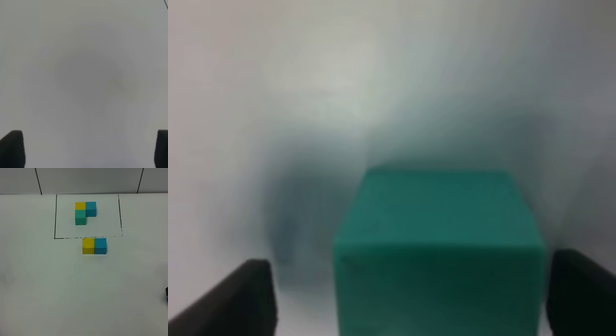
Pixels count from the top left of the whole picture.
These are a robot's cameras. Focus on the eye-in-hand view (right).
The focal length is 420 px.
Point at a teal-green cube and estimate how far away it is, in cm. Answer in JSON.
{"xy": [437, 245], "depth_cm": 8.5}
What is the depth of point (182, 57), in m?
0.119
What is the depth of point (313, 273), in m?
0.136
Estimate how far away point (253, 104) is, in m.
0.121
